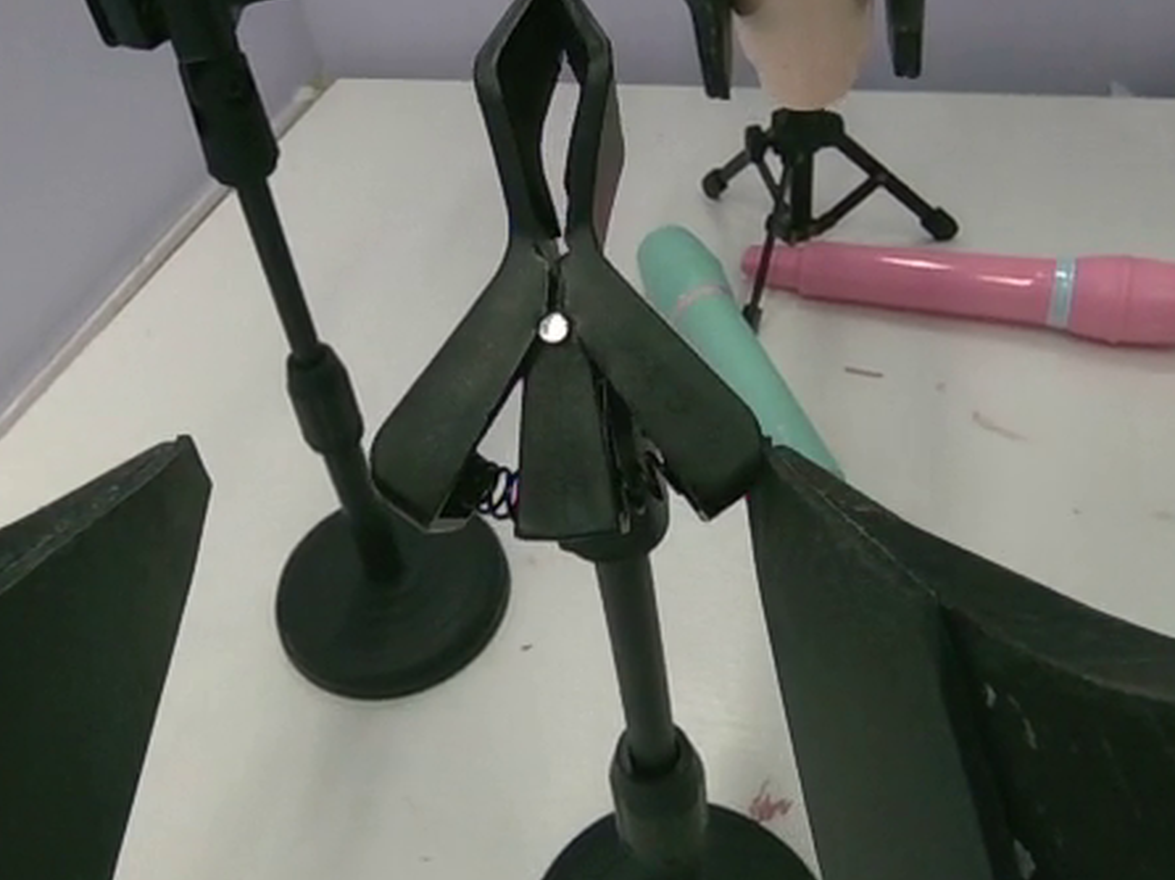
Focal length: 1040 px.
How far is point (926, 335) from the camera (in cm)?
56.4
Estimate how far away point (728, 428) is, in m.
0.130
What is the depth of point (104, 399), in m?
0.634
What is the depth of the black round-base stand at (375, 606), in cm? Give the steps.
Real size ≈ 10.4 cm
Opposite edges: (277, 601), (500, 614)
Apparent size = √((500 - 277)² + (614 - 601)²) = 223 px
Distance = focal length · real size / apparent size = 1040 · 10.4 / 223 = 48.5 cm
